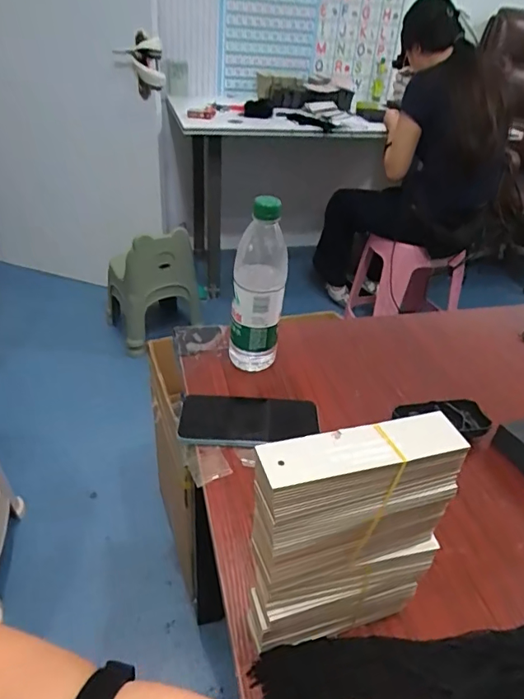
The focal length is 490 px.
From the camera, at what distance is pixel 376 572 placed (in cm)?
35.3

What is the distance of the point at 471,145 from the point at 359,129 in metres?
0.47

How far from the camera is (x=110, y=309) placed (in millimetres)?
1921

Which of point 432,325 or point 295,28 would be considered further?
point 295,28

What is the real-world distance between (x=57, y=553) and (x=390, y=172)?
1492mm

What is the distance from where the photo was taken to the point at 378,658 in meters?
0.37

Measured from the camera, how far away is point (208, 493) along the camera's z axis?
508 mm

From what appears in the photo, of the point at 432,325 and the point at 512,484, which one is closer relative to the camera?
the point at 512,484

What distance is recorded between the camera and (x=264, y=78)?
6.716 feet

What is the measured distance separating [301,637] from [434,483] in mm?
171

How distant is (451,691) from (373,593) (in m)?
0.08

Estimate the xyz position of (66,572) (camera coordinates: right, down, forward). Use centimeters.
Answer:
(-47.5, 54.1, 119.8)

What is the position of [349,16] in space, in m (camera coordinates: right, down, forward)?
(0.361, -1.369, 2.034)

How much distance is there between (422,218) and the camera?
5.766 ft

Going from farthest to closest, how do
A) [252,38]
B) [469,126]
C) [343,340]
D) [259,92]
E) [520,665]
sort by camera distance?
[259,92]
[252,38]
[469,126]
[343,340]
[520,665]

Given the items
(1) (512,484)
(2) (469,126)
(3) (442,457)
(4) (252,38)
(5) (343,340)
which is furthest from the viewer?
(4) (252,38)

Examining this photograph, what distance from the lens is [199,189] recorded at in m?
2.15

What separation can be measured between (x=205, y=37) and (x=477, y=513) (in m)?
1.94

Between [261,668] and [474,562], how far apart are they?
225 mm

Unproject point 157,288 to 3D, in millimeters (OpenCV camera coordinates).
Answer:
(-364, -215, 1726)

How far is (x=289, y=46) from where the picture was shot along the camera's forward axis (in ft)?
6.46

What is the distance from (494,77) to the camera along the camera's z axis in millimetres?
1427

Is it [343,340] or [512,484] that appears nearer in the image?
[512,484]
